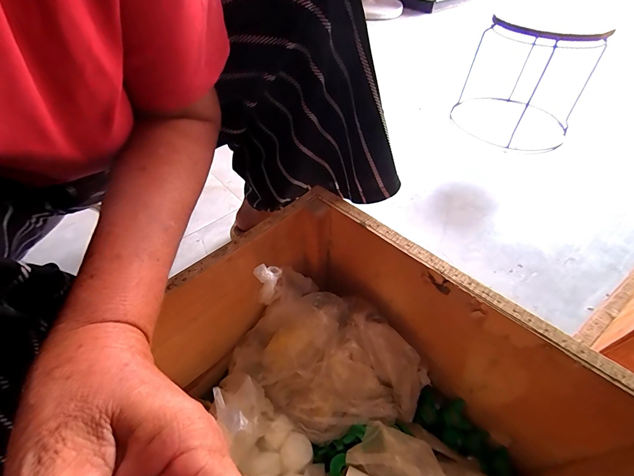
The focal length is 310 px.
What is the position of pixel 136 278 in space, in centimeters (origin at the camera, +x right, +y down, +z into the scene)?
(-9.7, 2.2, 17.1)

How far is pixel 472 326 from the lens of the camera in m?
0.31

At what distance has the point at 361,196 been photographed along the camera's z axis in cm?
42.5

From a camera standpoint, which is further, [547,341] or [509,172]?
[509,172]

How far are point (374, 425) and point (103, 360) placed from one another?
0.28 metres

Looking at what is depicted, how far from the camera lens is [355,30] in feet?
0.99

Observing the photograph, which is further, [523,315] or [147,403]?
[523,315]

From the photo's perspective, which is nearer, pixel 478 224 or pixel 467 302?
pixel 467 302

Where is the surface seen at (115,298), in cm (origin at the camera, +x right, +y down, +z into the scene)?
(-10.0, 3.0, 15.7)

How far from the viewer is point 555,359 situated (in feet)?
0.85

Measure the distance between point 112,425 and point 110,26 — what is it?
7.50 inches

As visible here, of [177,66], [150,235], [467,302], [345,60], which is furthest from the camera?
[345,60]

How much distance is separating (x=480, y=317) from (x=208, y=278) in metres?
0.26

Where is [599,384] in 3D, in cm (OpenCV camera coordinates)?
(21.6, 11.2, 24.1)

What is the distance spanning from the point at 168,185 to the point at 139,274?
73mm

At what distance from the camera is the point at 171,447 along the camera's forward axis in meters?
0.11

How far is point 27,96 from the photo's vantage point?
0.15 meters

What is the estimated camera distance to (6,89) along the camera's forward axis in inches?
5.45

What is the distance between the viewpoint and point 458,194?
789 millimetres

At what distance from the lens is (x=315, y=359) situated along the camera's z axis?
360 millimetres

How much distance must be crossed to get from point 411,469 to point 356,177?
322 mm

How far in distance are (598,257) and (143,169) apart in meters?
0.83

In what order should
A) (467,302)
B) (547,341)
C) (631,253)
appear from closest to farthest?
(547,341) → (467,302) → (631,253)
